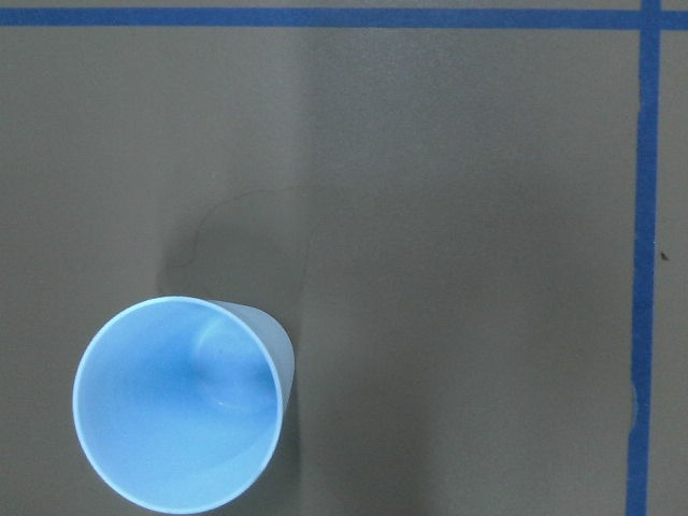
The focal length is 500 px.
Prompt: how far away is point (18,415) from the camera in this shot
Options: 26.5 centimetres | 13.4 centimetres | 3.5 centimetres | 6.8 centimetres
Response: 26.5 centimetres

Prompt: how far away is point (631,26) from the camera in this shot
Options: 47.3 centimetres | 91.7 centimetres | 24.4 centimetres
Response: 24.4 centimetres

Prompt: how far away is point (284,66) from the camera in this shot
Options: 5.3 centimetres | 11.7 centimetres | 25.7 centimetres | 2.4 centimetres
Response: 25.7 centimetres

Prompt: how far away is point (557,396) from the camera in this shot
Options: 16.4 centimetres | 24.4 centimetres
Response: 24.4 centimetres

Prompt: how far away is point (349,333) from the camera in this shot
Options: 54.7 centimetres | 25.2 centimetres | 11.6 centimetres
Response: 25.2 centimetres

Prompt: how far away is point (526,199) from the camera in this shot
Options: 24.6 centimetres | 13.1 centimetres
Response: 24.6 centimetres

